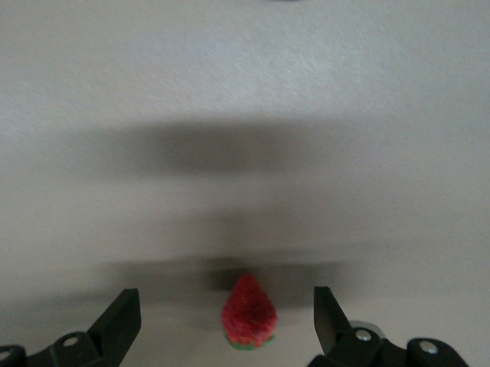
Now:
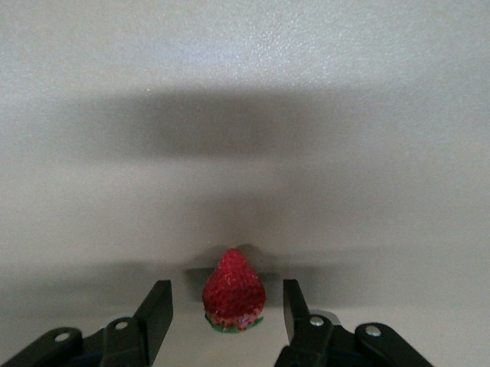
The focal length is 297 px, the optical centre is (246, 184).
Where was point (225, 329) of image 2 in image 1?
[242, 346]
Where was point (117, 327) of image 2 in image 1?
on the gripper
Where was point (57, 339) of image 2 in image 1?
on the gripper
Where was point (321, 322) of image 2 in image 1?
on the gripper
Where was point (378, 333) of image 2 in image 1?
on the gripper
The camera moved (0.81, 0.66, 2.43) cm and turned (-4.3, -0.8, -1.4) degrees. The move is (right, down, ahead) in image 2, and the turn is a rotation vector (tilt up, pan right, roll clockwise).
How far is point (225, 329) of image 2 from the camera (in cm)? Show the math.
Match in image 1: (242, 346)
Lens distortion: small
With the camera's turn undone = (242, 346) rotated by (4.3, 0.8, 1.4) degrees = (243, 318)
Shift in x = 243 - 225 = 18 px
Pixels from centre = 243 - 246 = -3 px
Depth = (focal length · move right - pixels from centre · move ahead) / shift = (297 · 0.81 - (-3) · 2.43) / 18 = (240.57 - (-7.29)) / 18 = 247.86 / 18 = 13.8 cm
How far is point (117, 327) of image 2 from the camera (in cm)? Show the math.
Match in image 1: it moves with the camera, so can't triangulate
Depth ≈ 11.1 cm
